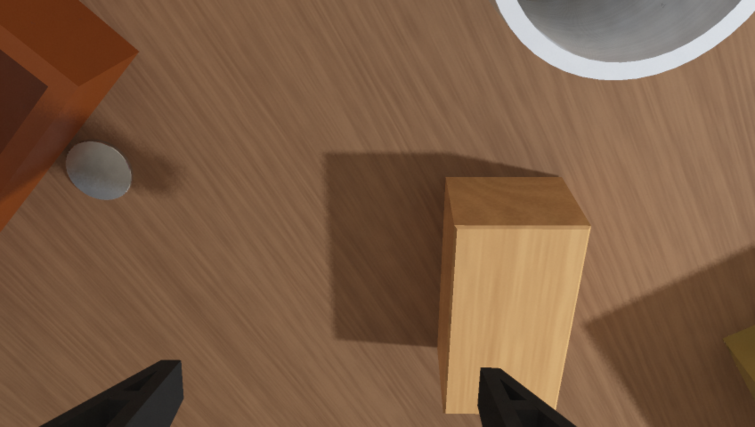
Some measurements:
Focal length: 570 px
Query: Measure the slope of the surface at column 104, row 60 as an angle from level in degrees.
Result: 90°
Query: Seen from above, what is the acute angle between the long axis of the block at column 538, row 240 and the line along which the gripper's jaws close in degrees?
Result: 88°
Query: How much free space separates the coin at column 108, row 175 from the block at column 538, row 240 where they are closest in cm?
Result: 11.1 centimetres
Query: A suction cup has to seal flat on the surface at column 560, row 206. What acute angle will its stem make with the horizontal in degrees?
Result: 0°
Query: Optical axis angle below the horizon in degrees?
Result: 61°
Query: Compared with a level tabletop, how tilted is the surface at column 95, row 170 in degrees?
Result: 0°
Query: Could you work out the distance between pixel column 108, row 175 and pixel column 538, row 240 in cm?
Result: 14.9 centimetres
